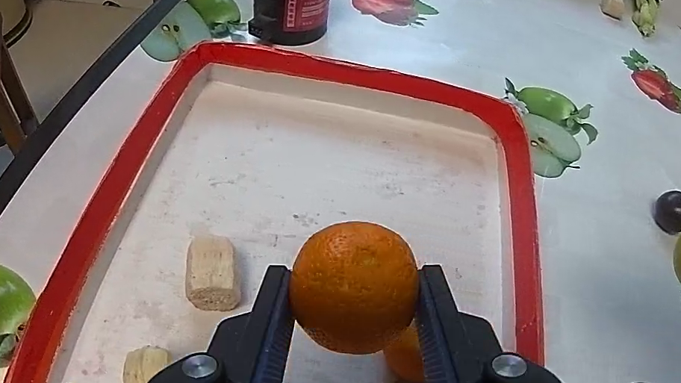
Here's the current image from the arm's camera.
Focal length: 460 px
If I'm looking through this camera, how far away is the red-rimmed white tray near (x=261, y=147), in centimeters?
~26 cm
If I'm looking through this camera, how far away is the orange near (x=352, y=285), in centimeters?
~10 cm
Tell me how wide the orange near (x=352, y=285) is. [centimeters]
~3 cm
